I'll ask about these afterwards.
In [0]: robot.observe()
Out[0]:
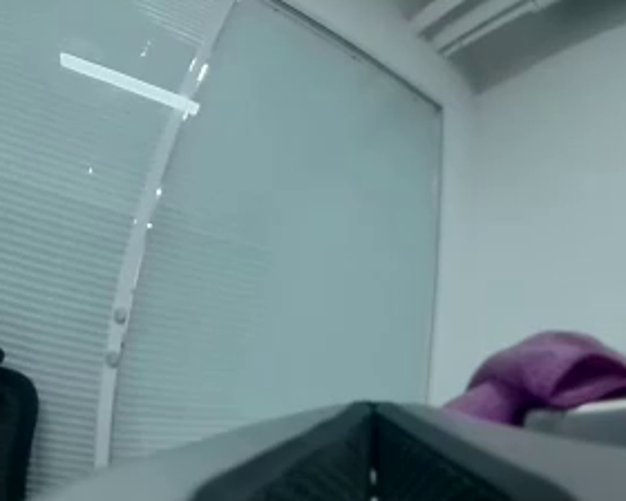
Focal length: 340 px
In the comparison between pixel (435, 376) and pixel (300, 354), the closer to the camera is pixel (300, 354).
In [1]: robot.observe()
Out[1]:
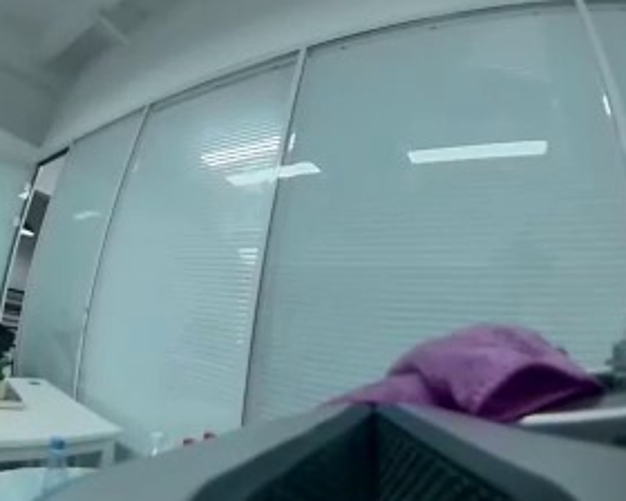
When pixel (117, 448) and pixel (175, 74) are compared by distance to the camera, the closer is pixel (117, 448).
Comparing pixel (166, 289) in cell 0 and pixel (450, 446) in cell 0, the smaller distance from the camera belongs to pixel (450, 446) in cell 0.
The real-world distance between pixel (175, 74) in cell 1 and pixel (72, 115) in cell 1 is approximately 1663 millimetres.
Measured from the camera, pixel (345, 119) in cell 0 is 1256 millimetres away.
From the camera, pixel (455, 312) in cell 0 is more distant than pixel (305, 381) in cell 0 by 338 millimetres.
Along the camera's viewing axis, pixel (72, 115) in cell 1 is 2761 millimetres out.
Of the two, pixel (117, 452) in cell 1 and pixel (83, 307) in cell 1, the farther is pixel (83, 307) in cell 1.
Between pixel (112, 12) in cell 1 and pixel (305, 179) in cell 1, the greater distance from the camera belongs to pixel (112, 12) in cell 1.
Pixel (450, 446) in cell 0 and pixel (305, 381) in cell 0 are 1038 millimetres apart.
